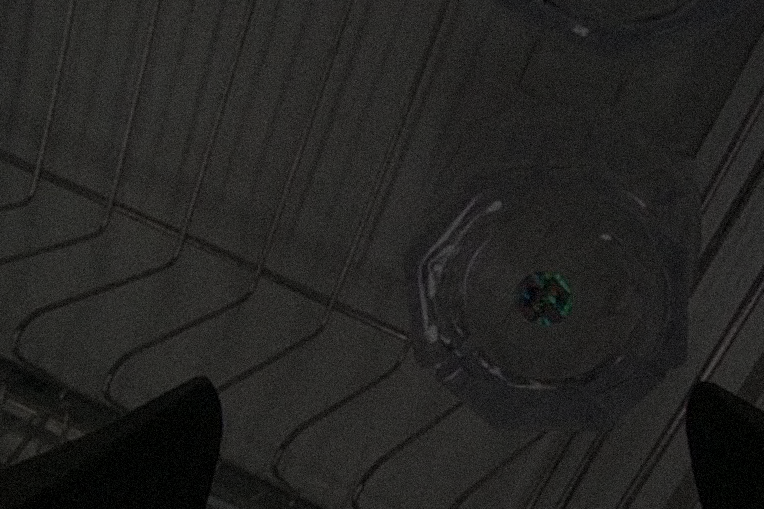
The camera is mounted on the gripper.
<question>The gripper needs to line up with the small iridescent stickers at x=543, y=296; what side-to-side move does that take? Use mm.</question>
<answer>Estimate: 21 mm right.</answer>
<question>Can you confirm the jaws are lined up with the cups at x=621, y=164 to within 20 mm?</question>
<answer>no</answer>
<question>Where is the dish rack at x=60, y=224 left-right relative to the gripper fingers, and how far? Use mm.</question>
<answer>From here, 162 mm left.</answer>
